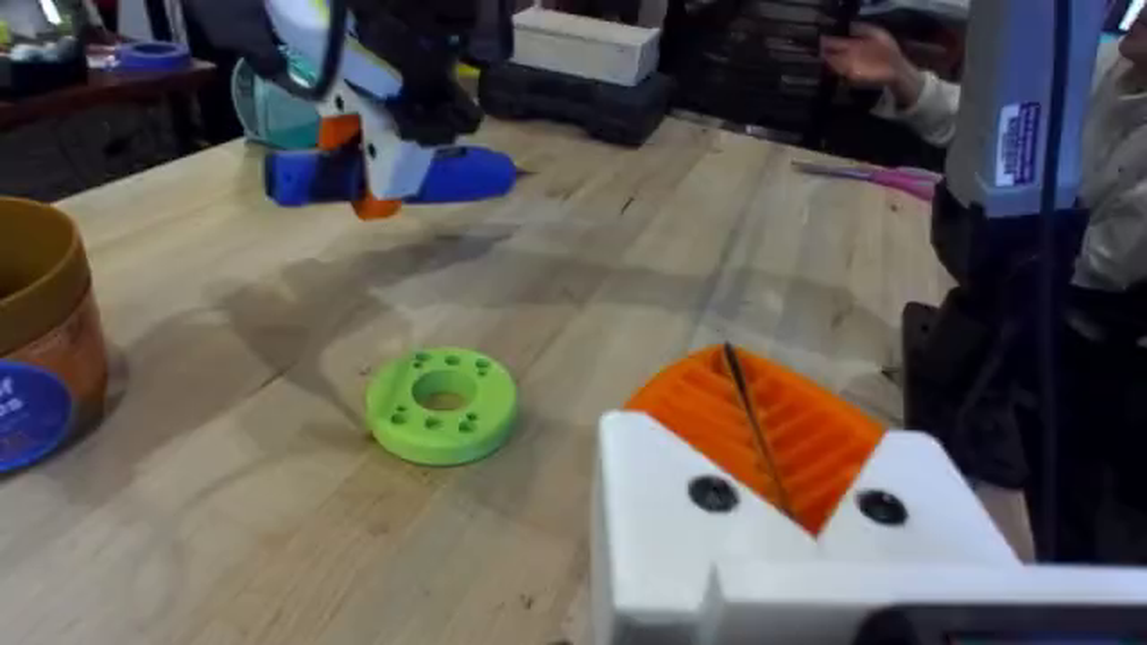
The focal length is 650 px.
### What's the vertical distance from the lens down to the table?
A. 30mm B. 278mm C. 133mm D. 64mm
B

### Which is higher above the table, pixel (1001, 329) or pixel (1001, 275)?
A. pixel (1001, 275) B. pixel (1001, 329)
A

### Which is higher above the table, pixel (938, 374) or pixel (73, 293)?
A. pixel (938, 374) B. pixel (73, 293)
B

